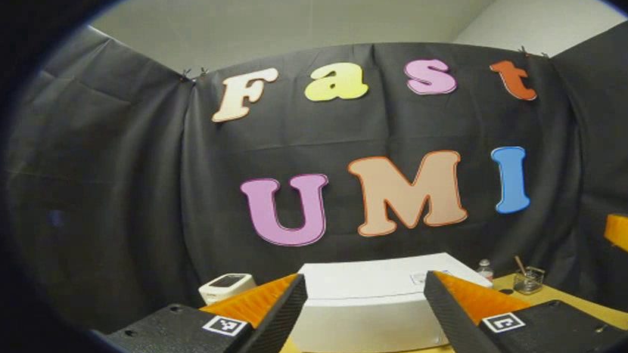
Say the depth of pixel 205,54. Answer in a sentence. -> Pixel 205,54 sits about 189.1 centimeters away.
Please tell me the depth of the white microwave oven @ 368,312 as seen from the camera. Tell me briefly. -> Maybe 37.0 centimeters.
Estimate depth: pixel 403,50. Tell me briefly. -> About 74.0 centimeters from the camera.
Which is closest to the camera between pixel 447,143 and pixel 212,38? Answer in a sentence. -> The closer one is pixel 447,143.
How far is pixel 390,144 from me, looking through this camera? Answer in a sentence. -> The depth is 72.1 centimeters.
